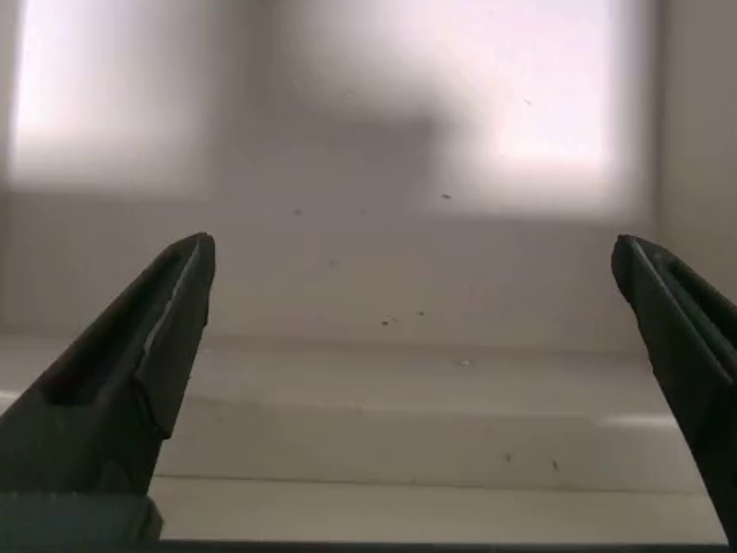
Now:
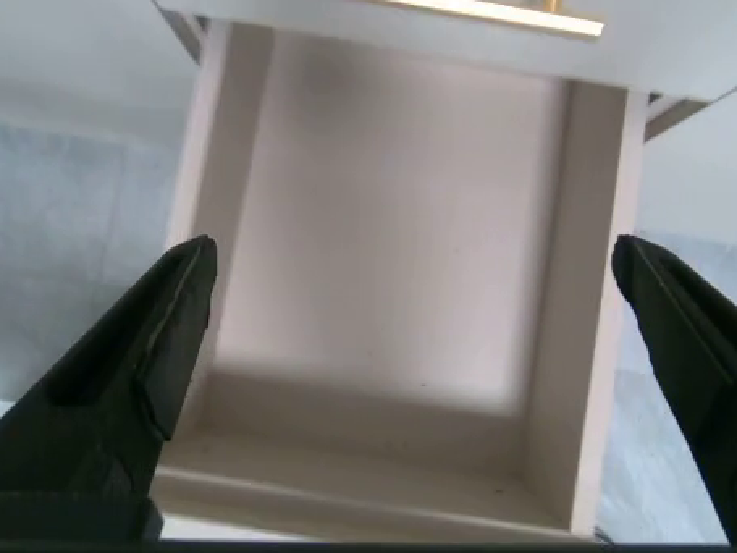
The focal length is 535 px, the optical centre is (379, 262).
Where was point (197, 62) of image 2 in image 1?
out of view
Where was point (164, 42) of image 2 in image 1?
out of view
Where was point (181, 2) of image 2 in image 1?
out of view
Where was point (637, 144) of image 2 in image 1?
out of view
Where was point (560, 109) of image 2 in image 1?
out of view
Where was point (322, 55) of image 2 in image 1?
out of view
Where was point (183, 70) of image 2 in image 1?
out of view
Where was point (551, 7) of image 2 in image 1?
out of view
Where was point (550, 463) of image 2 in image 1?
out of view
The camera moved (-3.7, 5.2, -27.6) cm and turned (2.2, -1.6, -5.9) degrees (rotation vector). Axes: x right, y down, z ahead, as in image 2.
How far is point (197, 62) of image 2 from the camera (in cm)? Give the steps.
Same point in image 1: out of view, so can't triangulate
Depth by eye ~ 42.3 cm
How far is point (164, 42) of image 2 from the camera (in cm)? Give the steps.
Same point in image 1: out of view, so can't triangulate
Depth by eye ~ 38.8 cm
